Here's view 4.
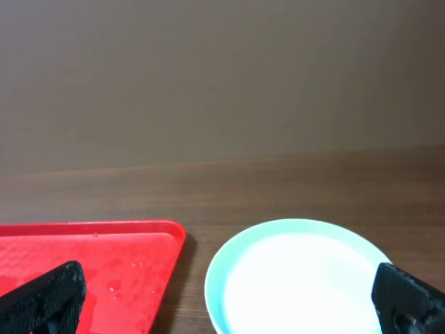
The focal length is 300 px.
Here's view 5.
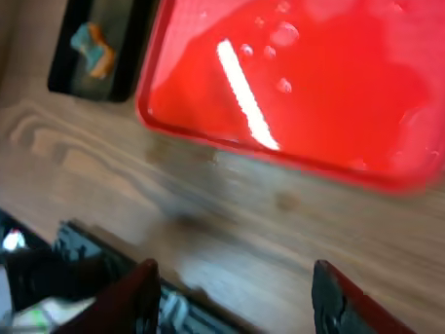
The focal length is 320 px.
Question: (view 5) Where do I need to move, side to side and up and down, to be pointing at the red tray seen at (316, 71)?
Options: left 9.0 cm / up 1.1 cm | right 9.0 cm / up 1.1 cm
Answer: right 9.0 cm / up 1.1 cm

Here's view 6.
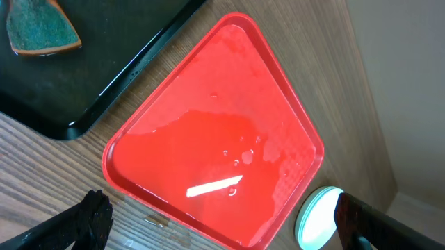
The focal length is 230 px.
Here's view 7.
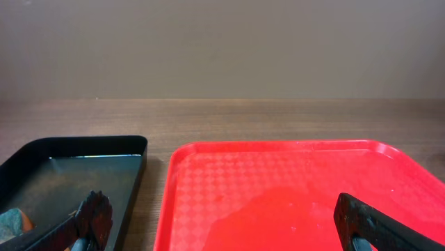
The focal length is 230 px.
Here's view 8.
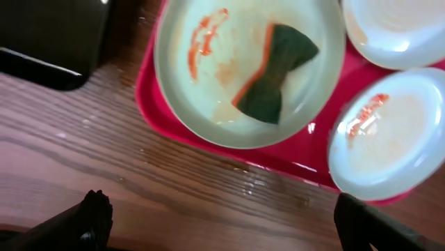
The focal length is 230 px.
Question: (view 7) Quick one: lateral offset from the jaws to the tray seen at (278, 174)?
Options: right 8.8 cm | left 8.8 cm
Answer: right 8.8 cm

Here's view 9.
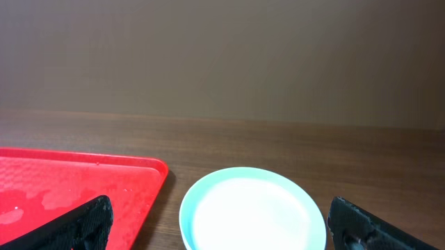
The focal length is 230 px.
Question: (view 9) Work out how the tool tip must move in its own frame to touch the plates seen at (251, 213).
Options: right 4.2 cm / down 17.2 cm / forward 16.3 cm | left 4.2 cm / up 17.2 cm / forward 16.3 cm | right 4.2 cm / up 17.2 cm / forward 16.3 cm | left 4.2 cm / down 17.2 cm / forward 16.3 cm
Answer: right 4.2 cm / down 17.2 cm / forward 16.3 cm

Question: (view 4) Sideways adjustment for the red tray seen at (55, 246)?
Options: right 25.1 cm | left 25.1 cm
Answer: left 25.1 cm

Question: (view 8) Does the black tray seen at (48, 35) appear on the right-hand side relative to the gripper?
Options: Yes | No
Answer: No

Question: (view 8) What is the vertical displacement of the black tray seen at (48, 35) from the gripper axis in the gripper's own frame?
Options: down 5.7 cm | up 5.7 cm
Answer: up 5.7 cm

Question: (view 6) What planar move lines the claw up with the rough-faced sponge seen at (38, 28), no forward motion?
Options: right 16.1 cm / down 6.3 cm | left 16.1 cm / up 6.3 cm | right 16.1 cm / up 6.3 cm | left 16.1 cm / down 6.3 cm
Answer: left 16.1 cm / up 6.3 cm

